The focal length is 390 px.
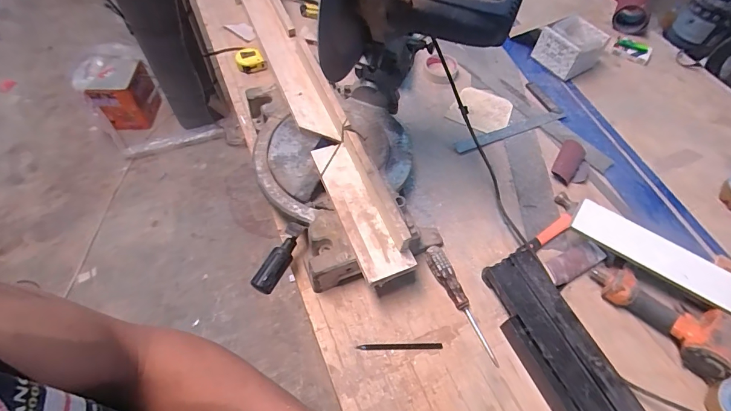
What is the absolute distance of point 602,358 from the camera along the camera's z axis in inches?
23.81

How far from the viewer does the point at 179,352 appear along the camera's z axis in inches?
13.74

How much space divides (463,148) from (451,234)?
0.207 m

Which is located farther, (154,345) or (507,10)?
(507,10)

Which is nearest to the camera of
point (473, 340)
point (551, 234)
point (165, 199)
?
point (473, 340)

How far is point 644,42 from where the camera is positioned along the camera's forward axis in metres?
1.066

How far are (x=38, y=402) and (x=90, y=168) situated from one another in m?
1.688

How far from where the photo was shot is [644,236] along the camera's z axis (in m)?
0.658

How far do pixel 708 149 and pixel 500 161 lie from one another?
19.44 inches

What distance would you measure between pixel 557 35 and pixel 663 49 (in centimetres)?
37.7

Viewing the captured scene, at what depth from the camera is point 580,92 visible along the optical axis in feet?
3.110

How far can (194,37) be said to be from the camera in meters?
1.439

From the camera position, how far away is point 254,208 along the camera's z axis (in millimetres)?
1605

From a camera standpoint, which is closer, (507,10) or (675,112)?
(507,10)

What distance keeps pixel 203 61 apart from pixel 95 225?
0.795m

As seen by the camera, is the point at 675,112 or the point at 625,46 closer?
the point at 675,112

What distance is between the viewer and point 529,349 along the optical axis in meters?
0.601

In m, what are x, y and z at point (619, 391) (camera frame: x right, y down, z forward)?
(0.380, 0.279, 0.582)

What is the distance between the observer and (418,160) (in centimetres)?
83.0

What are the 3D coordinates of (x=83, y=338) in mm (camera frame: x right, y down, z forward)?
(-207, 98, 286)

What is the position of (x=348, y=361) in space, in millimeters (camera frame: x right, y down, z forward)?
(-26, 246, 612)

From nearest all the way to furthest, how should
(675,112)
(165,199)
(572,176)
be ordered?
(572,176) < (675,112) < (165,199)

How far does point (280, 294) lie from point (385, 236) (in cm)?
95.7
